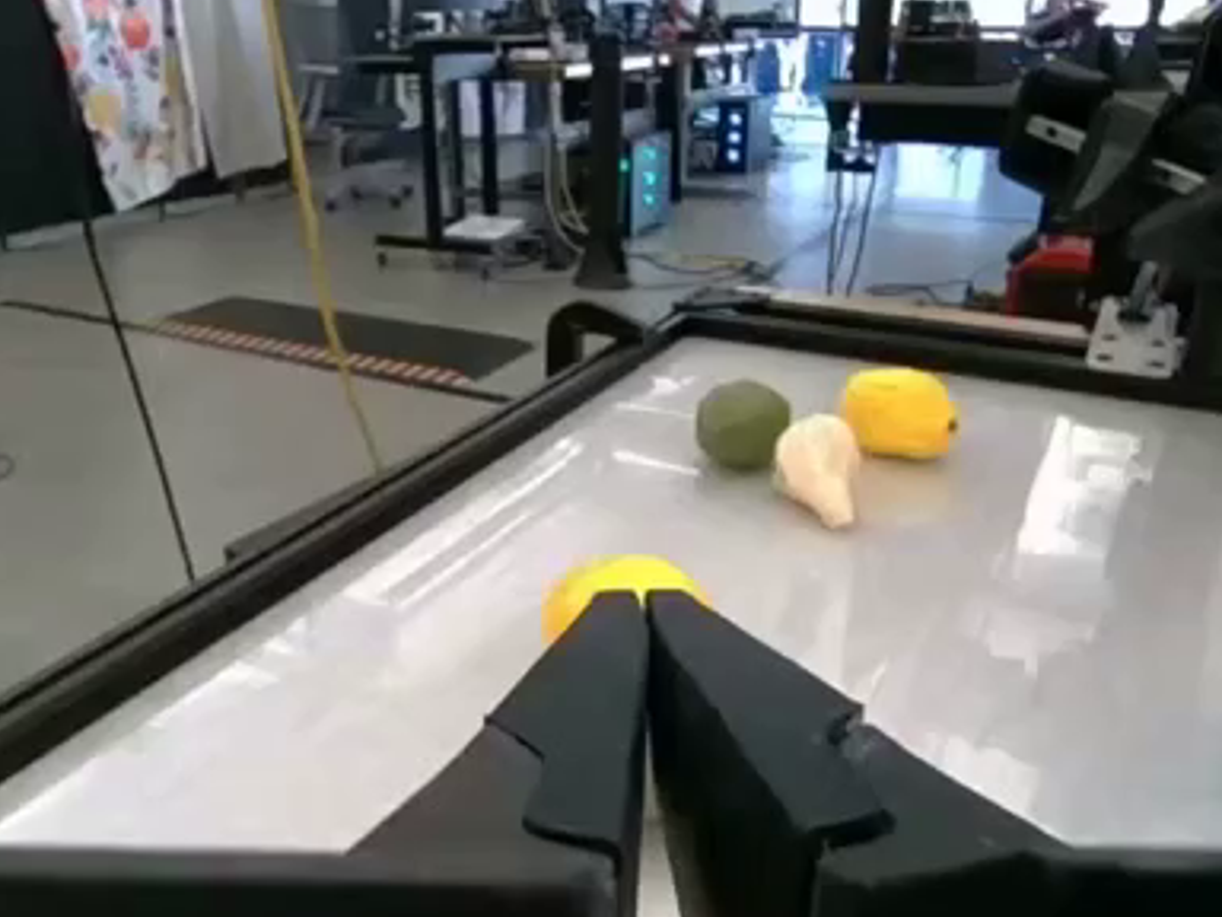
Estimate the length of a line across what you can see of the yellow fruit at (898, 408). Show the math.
Physical span ≈ 4.8 cm
Opposite edges: (898, 370), (898, 456)
Apparent span = 456 - 370 = 86 px
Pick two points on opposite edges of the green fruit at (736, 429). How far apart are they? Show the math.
Physical span ≈ 4.7 cm
Opposite edges: (722, 462), (758, 384)
Apparent span = √((758 - 722)² + (462 - 384)²) = 86 px
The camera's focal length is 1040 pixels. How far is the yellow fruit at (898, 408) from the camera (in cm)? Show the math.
Distance = focal length × physical span / apparent span = 1040 × 4.8 / 86 = 58.0 cm
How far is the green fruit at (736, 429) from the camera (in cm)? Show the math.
Distance = focal length × physical span / apparent span = 1040 × 4.7 / 86 = 56.8 cm
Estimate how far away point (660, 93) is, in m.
4.86
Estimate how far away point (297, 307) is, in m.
4.15
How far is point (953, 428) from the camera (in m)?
0.57
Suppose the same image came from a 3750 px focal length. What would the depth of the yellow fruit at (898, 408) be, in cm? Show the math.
Distance = focal length × physical span / apparent span = 3750 × 4.8 / 86 = 209.3 cm
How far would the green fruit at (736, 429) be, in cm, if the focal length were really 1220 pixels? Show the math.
Distance = focal length × physical span / apparent span = 1220 × 4.7 / 86 = 66.7 cm
